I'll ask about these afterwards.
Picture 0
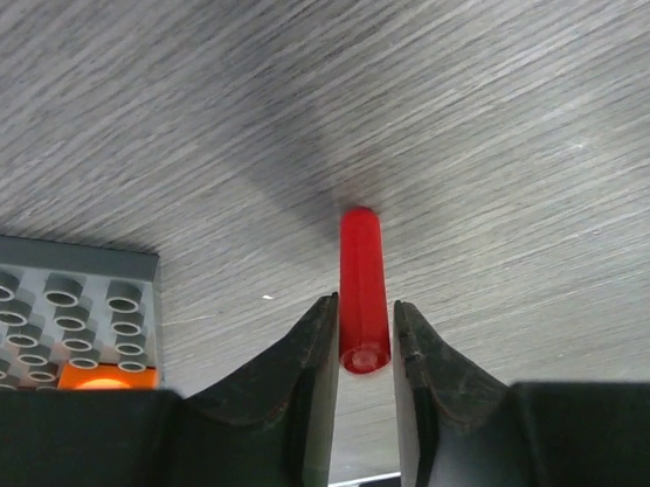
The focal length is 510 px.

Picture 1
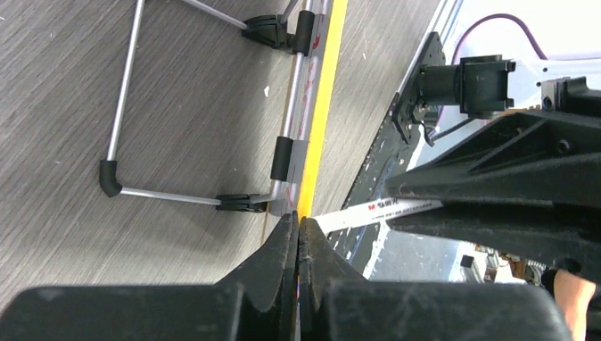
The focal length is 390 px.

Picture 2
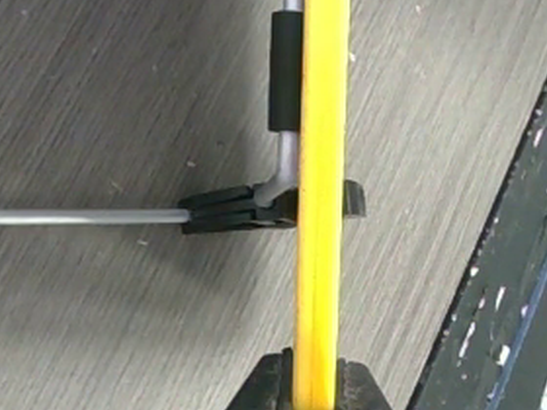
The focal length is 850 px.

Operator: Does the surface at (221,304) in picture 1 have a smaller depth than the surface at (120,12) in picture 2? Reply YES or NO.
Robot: YES
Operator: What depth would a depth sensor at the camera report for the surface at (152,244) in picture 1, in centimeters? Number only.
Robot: 29.7
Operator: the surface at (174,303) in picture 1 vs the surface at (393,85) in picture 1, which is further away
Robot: surface at (393,85) in picture 1
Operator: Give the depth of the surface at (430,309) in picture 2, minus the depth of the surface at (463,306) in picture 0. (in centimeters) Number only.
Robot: 23.4
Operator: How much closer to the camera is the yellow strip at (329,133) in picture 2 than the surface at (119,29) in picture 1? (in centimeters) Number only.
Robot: 15.1
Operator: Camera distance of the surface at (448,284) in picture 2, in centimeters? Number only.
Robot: 42.2
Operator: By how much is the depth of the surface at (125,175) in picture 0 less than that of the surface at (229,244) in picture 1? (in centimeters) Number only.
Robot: 23.1
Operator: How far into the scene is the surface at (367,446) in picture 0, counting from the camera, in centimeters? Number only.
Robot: 35.1
